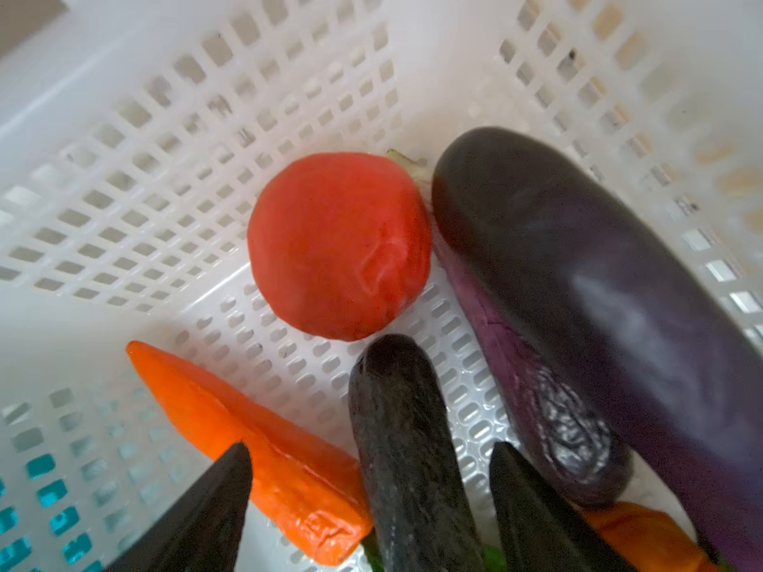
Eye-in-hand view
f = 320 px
1. To shift a digital zoom from framing the eggplant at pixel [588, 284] to framing the carrot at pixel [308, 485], which horizontal direction must the view pan in the image, left or right?
Left.
2. Scanning the image column by column from left to right, which do you reach first, the carrot or the eggplant?
The carrot.
3. If the true camera distance of the carrot were mistakenly recorded as the distance of the eggplant, would the recorded value for the eggplant be too low or too high?
Too high.
4. With pixel rows counted downward from the top edge, which has the larger row number, the carrot or the eggplant?
The carrot.
